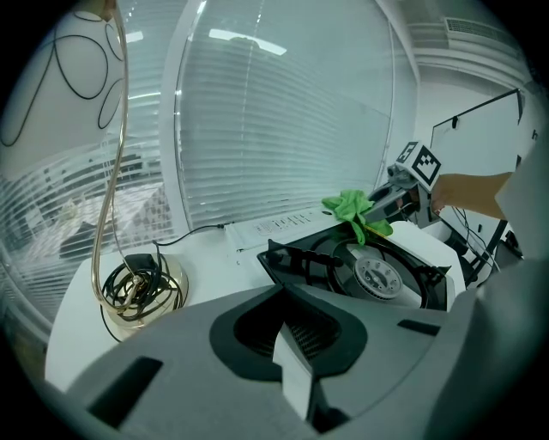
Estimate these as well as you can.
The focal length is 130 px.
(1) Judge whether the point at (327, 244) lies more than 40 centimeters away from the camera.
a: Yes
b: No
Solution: b
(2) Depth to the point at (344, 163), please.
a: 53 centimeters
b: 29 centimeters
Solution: a
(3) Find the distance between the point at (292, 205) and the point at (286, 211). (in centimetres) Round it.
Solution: 3 centimeters
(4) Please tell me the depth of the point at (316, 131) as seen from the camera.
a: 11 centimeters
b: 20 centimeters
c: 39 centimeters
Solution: c
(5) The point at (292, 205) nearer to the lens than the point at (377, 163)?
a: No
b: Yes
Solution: b
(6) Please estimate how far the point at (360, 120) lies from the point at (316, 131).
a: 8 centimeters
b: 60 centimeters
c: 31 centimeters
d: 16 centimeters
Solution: c
